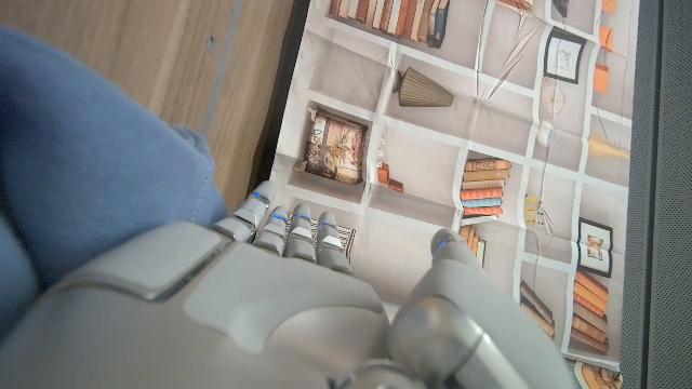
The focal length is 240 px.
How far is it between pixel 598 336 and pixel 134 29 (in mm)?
883

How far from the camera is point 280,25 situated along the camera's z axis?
0.442 meters

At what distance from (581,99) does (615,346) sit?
52.8 centimetres

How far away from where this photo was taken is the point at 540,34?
0.563 m

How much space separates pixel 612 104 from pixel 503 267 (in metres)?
0.475

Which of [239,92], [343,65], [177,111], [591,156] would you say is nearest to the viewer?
[177,111]

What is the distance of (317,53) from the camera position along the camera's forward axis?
476 mm

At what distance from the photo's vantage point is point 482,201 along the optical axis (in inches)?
20.65

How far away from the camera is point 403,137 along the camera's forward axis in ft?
1.670

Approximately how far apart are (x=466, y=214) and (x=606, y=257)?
360mm

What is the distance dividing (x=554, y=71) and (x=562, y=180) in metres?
0.239

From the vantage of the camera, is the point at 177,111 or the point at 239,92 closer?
the point at 177,111

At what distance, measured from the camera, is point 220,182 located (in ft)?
1.045

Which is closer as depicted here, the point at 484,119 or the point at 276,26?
the point at 276,26

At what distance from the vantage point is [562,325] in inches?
20.50

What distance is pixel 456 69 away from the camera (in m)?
0.526

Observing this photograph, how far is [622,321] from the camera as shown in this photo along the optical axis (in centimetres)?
54.6

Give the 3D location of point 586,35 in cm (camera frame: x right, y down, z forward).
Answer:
(59.5, -37.1, 58.2)

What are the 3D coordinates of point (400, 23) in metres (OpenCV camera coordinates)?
(0.127, -0.351, 0.513)

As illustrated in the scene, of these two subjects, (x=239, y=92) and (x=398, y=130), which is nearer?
(x=239, y=92)

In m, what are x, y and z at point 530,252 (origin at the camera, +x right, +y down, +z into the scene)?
(0.410, 0.104, 0.520)

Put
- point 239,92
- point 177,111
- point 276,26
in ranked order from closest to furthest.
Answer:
1. point 177,111
2. point 239,92
3. point 276,26

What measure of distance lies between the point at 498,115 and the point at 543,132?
0.378 ft
